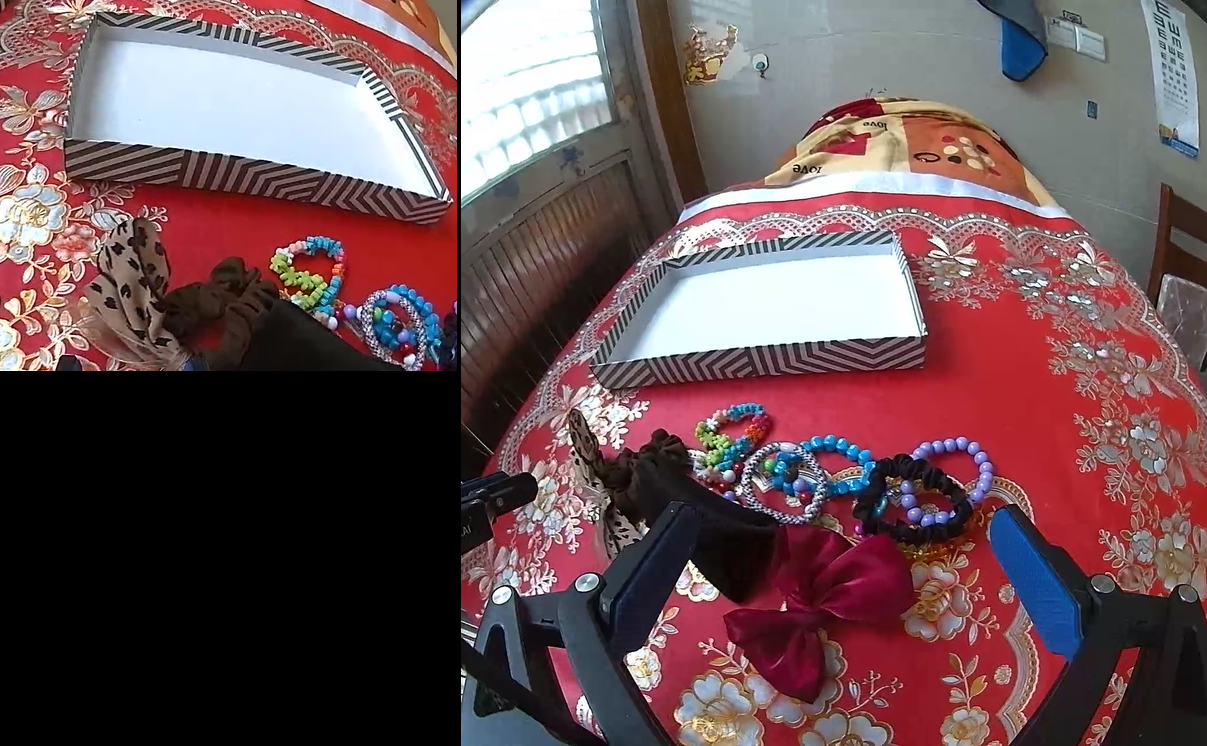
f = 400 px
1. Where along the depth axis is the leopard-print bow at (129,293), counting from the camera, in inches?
7.1
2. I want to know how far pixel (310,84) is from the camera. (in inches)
17.9
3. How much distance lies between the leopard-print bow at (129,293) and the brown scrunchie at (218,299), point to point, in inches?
1.9
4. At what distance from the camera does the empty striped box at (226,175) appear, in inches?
10.9
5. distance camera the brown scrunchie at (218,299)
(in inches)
8.1
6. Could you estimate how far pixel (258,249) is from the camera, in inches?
10.5
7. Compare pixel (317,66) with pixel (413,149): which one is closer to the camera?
pixel (413,149)
